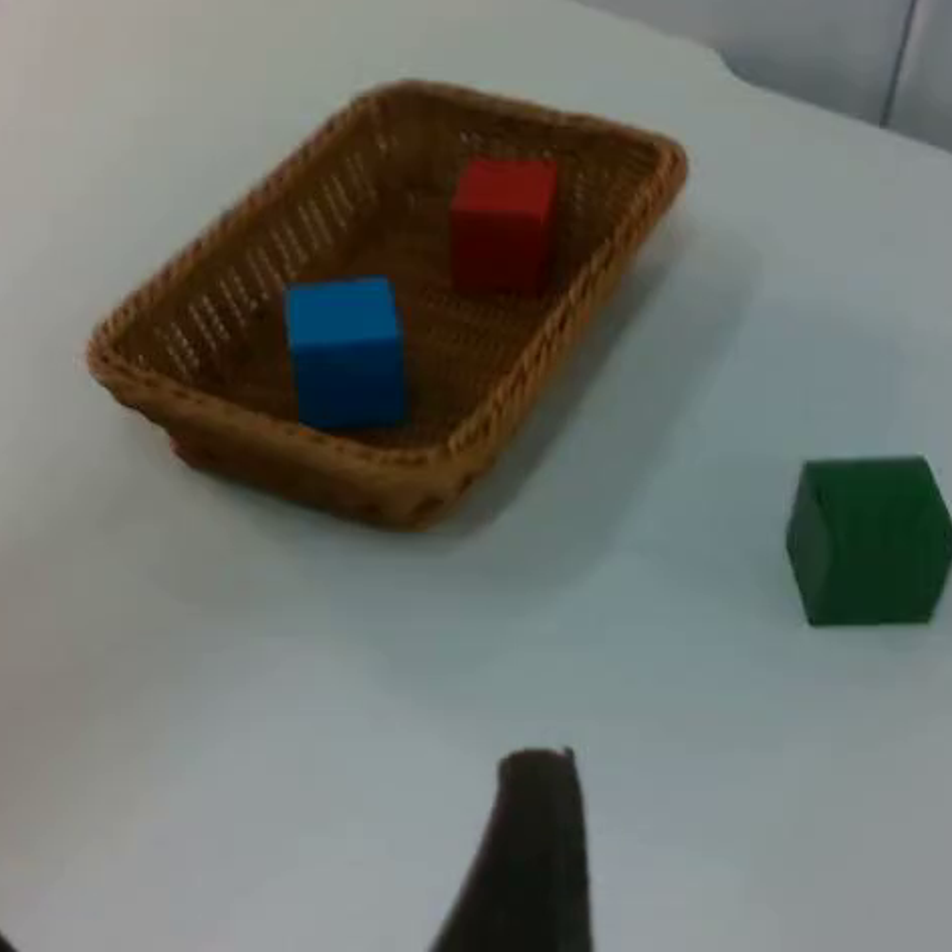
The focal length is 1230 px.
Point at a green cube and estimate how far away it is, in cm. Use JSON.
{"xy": [870, 533], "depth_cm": 47.1}
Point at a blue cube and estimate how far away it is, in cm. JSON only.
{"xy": [345, 331], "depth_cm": 54.7}
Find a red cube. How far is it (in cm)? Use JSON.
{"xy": [503, 204], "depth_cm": 61.9}
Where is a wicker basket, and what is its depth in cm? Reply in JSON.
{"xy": [188, 351], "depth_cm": 59.2}
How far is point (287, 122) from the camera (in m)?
0.81
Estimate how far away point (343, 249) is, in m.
0.68
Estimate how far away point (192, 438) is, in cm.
54.0
